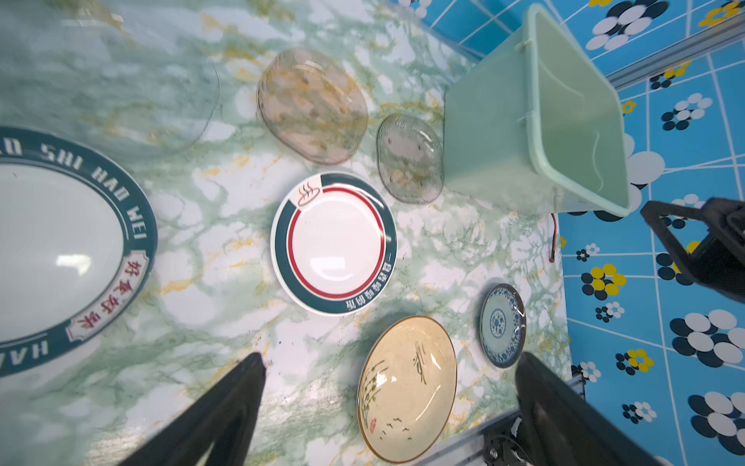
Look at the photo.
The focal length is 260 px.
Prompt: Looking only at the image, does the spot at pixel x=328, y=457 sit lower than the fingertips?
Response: Yes

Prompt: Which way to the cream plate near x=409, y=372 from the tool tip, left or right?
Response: Right

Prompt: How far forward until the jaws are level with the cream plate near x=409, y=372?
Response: 20.0 centimeters

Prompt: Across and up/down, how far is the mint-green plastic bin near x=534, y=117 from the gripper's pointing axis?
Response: Right: 19.5 centimeters / up: 4.5 centimeters

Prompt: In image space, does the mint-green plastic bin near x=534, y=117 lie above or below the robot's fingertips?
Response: Above

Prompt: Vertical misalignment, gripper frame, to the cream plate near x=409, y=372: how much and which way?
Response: Down: 29.8 centimeters

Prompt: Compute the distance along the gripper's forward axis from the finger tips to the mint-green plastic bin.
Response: 29.9 centimeters

